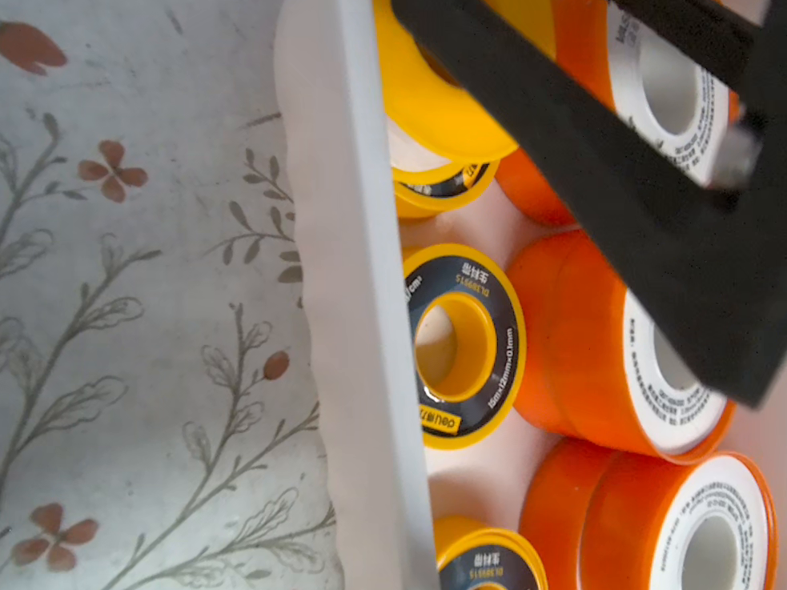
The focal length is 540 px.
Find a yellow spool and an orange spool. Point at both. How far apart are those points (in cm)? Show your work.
Yellow spool: pixel (487, 559), depth ≈ 15.4 cm
Orange spool: pixel (610, 388), depth ≈ 14.6 cm
Offset across the image ≈ 5.7 cm
Depth offset = 15.4 - 14.6 = 0.8 cm
Straight-line distance = sqrt(offset across the image^2 + depth offset^2) = sqrt(5.7^2 + 0.8^2) = 5.8 cm
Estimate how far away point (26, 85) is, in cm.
10.6
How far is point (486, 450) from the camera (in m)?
0.173
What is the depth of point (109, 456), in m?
0.115
